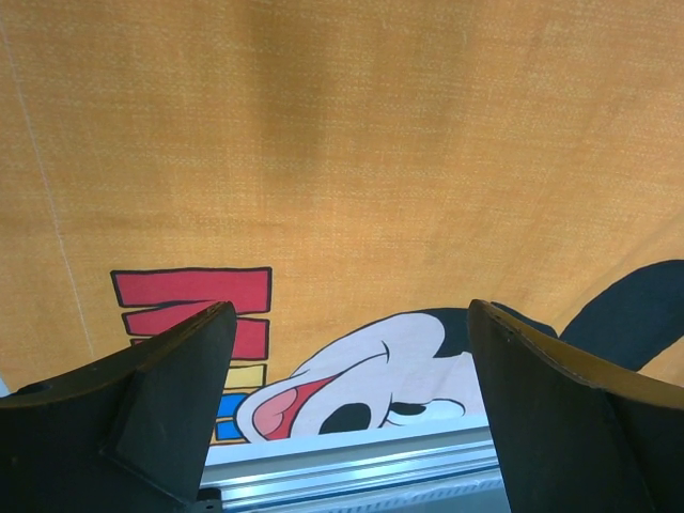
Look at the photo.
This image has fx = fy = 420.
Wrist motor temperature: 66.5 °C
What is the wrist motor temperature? 66.5 °C
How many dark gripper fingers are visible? There are two dark gripper fingers visible.
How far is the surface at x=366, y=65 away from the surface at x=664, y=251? roughly 245 mm
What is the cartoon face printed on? The cartoon face is printed on the orange cloth.
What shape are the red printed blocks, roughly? Rectangular
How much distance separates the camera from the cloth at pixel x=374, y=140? roughly 177 mm
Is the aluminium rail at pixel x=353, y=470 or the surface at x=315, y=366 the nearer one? the surface at x=315, y=366
